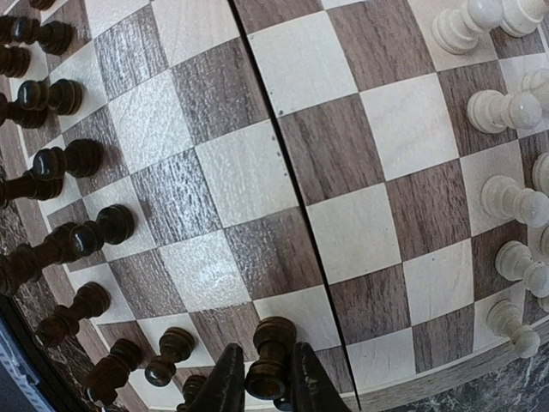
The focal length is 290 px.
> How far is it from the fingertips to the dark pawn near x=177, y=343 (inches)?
My estimate: 1.7 in.
